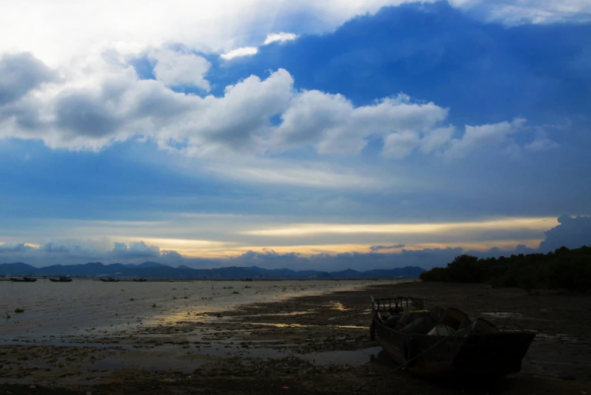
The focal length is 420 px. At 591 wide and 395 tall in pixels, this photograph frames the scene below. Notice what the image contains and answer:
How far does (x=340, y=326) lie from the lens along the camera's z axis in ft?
83.9

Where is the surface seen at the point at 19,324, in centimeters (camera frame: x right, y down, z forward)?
(-1880, 864, 2838)

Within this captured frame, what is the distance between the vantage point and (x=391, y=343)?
15.5 meters

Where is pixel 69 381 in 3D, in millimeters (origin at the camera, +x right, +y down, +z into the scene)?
(-7024, 5723, 12961)

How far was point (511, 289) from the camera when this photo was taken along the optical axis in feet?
201

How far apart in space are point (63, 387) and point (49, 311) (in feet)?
100

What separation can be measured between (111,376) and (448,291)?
5791 centimetres

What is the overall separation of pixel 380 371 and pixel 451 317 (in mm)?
3061

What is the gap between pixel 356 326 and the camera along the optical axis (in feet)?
83.5

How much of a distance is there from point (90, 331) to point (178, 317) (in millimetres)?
8648

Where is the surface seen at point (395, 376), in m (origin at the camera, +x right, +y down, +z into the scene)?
(3.25, 5.82, 13.54)

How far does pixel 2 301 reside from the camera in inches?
2041

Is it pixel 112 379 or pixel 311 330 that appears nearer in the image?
pixel 112 379

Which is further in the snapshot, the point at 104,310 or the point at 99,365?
the point at 104,310

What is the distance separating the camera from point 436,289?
7150 centimetres

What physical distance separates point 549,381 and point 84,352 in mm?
17482

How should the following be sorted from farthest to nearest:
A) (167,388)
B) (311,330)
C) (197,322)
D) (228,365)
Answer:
(197,322)
(311,330)
(228,365)
(167,388)

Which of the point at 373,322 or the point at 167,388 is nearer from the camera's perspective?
the point at 167,388

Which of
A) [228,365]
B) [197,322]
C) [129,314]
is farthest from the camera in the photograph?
[129,314]

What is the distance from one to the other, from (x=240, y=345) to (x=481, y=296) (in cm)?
3839

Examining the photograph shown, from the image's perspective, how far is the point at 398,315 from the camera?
18.6 m

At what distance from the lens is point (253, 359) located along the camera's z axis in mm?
16203

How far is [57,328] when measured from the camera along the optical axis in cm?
2614
